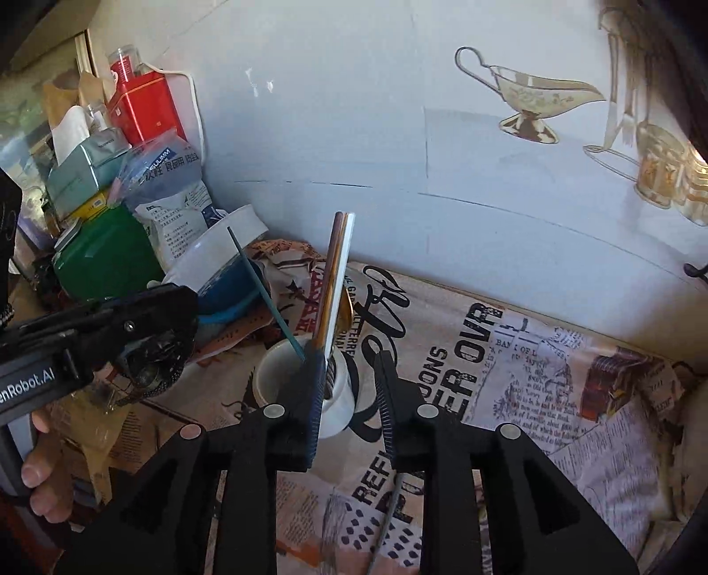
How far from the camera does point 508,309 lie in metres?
0.28

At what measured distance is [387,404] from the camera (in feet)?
0.28

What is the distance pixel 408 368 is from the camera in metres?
0.33

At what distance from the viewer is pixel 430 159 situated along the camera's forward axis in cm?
24.0

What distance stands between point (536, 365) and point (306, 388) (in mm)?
332

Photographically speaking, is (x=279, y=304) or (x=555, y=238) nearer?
(x=555, y=238)

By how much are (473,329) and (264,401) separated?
277mm

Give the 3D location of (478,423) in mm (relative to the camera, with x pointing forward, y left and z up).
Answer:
(258, -149, -149)

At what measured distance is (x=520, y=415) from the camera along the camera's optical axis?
0.814 ft

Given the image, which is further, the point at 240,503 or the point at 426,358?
the point at 426,358

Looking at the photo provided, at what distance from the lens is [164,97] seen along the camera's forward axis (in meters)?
0.31

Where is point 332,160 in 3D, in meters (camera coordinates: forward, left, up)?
(0.300, 0.017, 0.158)

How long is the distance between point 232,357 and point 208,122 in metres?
0.38

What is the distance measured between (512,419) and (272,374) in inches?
10.86

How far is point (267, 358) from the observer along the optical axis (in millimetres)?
262

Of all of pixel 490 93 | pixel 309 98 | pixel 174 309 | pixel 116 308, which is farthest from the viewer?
pixel 309 98

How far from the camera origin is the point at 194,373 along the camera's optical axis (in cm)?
36.5

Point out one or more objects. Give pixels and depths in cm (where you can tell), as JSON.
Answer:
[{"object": "white cup", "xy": [339, 409]}, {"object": "newspaper-covered tabletop", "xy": [531, 376], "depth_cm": 27.6}]
